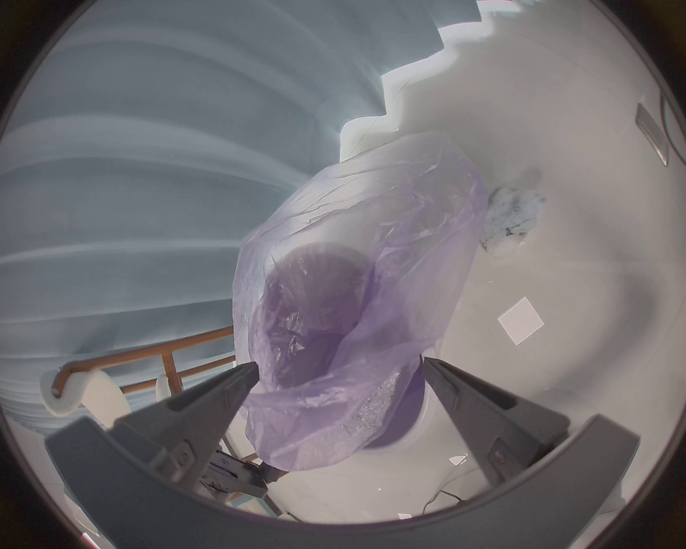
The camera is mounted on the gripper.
Can you tell me which is farther away, point (275, 130) or point (207, 265)?
=> point (207, 265)
Point (275, 130) to point (207, 265), how far? Measure in millimeters. Leave out the unit.
=> 366
How much deeper does point (299, 122) sit in the image than point (482, 131)? Measure in millimeters. Leave out the unit.
=> 70
Pick the farther one: point (485, 176) or point (290, 154).
=> point (290, 154)
